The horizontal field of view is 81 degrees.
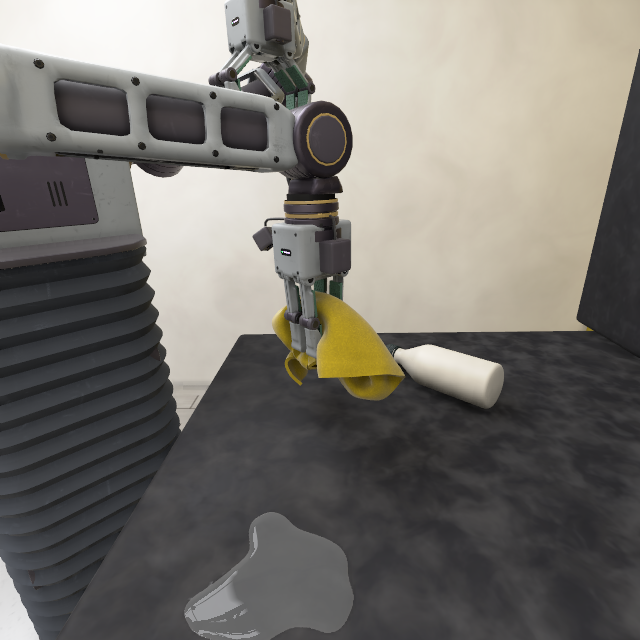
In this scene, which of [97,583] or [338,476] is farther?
[338,476]

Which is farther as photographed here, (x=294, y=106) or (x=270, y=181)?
(x=270, y=181)

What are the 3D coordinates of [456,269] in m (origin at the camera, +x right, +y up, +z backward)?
(0.651, 0.241, -1.770)

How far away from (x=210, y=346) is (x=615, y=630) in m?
1.878

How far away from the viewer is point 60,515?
57.2 centimetres

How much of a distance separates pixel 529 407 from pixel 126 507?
68.3cm

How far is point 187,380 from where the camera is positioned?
6.740 feet

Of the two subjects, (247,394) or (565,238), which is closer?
(247,394)

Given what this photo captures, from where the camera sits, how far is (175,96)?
29.9 centimetres

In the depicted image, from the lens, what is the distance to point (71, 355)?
532 millimetres

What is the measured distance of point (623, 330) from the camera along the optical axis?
27.50 inches

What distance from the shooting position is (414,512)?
380 mm

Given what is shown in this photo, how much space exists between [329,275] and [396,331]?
150.5 centimetres

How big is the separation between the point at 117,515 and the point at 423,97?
5.617 feet

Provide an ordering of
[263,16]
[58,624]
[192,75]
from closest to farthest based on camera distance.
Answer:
[263,16], [58,624], [192,75]

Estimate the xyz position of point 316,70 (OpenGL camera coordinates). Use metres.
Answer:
(-0.014, 1.009, -1.501)

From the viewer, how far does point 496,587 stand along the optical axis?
1.013 feet

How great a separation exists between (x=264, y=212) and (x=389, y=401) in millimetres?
1351

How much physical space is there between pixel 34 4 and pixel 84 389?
5.899ft

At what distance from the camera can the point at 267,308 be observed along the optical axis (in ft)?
6.171

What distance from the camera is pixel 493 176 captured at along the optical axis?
161.6 cm

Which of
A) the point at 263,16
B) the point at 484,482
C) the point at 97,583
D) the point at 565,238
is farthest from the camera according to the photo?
the point at 565,238

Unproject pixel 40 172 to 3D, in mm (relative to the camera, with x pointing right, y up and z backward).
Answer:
(-408, 216, -542)
